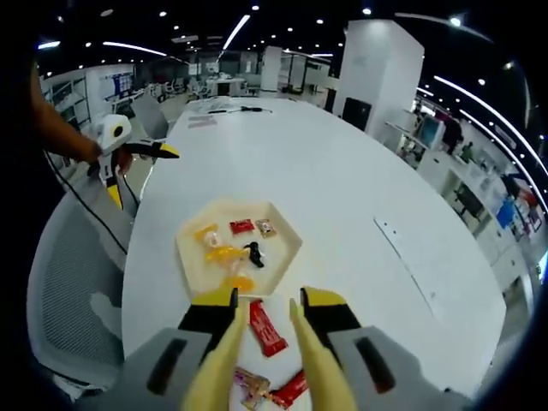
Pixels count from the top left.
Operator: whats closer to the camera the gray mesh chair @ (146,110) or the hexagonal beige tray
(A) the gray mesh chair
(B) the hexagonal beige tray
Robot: B
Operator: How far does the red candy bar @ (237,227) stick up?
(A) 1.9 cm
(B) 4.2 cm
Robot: A
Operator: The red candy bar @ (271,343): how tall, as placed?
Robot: 1.5 cm.
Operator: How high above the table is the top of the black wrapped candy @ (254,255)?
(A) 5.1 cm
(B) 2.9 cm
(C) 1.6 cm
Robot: C
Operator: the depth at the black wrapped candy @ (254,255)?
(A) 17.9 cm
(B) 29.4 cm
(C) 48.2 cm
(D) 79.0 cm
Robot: B
